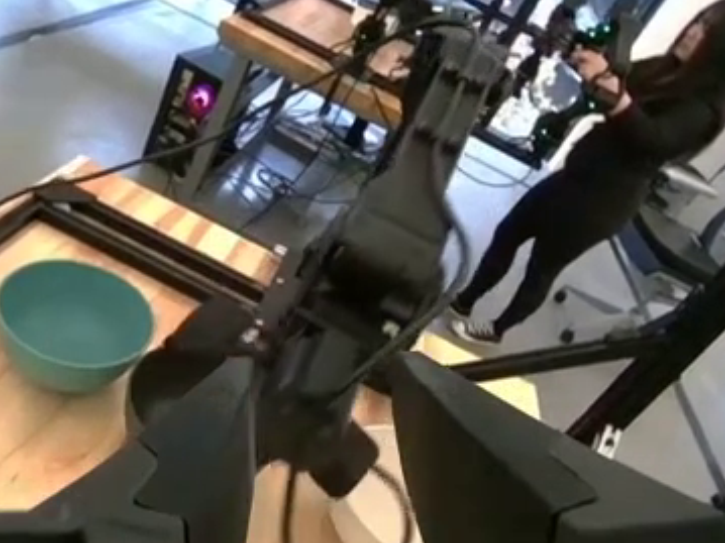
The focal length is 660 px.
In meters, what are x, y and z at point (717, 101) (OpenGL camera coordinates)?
(1.107, 0.537, -2.252)

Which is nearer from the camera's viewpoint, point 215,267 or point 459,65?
point 459,65

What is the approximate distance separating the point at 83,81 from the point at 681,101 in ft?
8.562

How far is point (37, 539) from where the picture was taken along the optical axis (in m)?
0.033

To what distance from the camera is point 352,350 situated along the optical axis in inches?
16.11

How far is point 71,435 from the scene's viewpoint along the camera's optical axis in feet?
1.842

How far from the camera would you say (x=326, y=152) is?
3.321m

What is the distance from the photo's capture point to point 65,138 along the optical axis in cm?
262.5

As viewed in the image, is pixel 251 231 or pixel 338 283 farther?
pixel 251 231

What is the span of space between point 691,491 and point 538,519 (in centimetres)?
311.9

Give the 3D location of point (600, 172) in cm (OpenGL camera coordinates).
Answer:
(78.4, 33.2, -233.7)

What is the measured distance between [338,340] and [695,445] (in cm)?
317.1

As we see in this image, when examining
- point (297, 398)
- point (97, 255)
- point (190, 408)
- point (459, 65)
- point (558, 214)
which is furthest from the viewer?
point (558, 214)

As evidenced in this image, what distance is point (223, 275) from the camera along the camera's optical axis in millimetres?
846

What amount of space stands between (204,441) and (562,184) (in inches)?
97.82

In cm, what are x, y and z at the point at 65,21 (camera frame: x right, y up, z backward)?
(-178.3, 151.1, -369.8)

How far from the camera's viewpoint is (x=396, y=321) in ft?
1.398

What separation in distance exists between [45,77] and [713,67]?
274.2 centimetres

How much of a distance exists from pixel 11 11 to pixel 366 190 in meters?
3.860

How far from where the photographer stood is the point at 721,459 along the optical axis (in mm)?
3143

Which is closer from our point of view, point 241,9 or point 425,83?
point 425,83

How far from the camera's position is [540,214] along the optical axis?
2.503 meters

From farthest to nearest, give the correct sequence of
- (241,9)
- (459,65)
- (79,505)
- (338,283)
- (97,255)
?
(241,9) → (97,255) → (459,65) → (338,283) → (79,505)
